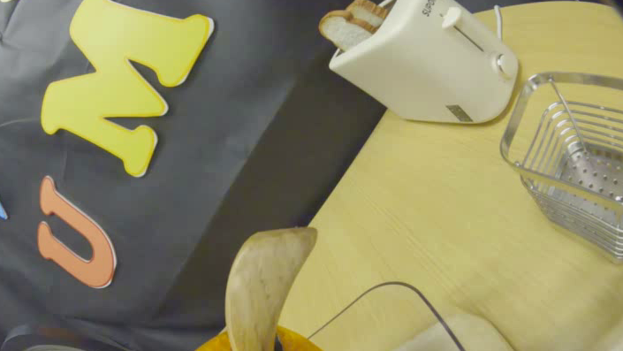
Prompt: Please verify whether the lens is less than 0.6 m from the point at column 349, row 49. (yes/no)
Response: Yes.

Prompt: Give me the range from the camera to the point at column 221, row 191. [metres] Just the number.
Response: 0.529

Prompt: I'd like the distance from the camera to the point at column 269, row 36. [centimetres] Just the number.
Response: 43.1

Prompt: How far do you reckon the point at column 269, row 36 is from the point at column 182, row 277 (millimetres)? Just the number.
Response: 611

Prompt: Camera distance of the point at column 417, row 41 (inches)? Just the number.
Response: 9.7

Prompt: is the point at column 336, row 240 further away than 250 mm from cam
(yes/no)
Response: Yes.

